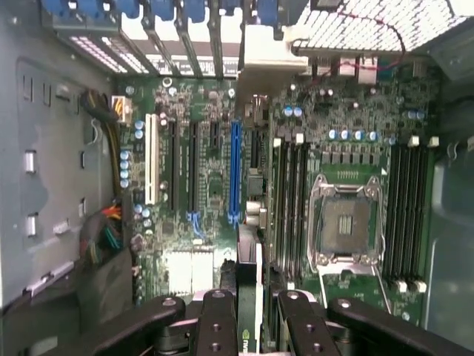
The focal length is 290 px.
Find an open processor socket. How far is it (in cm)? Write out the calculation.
Pixel: (346, 222)
Opposite edges: (344, 269), (347, 185)
Apparent size = sqrt((347 - 344)^2 + (269 - 185)^2) = 84 px
Physical size: about 8.7 cm
Distance = focal length * physical size / apparent size = 290 * 8.7 / 84 = 30.0 cm
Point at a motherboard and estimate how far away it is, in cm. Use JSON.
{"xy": [210, 185], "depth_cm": 29.6}
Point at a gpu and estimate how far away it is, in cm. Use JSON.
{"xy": [249, 279], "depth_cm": 12.6}
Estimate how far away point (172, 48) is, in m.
0.21
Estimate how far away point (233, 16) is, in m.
0.18
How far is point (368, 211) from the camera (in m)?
0.30
